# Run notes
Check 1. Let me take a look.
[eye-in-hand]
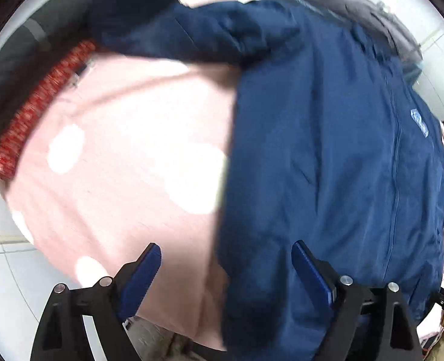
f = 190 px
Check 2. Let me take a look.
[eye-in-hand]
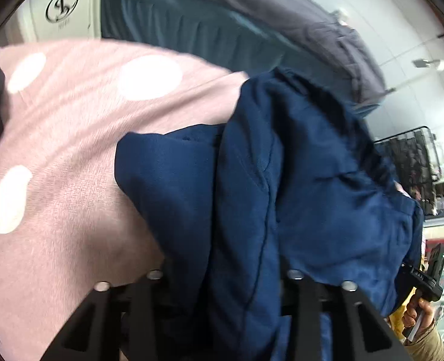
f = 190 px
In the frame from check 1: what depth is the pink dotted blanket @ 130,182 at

The pink dotted blanket @ 130,182 sits 6.7 inches from the camera.

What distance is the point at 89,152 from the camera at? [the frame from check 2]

As far as I can tell, the point at 89,152 is 5.0 inches from the camera.

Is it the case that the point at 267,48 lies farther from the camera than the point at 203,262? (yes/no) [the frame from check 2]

Yes.

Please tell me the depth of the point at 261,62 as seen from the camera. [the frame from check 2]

Relative to the camera, the point at 261,62 sits at a depth of 22.9 inches.

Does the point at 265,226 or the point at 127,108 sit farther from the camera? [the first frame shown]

Comparing the point at 127,108 and the point at 265,226, the more distant object is the point at 127,108.

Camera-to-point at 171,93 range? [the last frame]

The range from the camera to the point at 171,93 is 6.6 inches.

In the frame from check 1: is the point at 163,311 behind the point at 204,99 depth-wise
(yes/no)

No.

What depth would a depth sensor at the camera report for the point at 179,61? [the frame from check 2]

From the lens, the point at 179,61 is about 7.4 inches away.

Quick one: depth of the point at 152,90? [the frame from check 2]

Looking through the camera, the point at 152,90 is about 6.4 inches away.

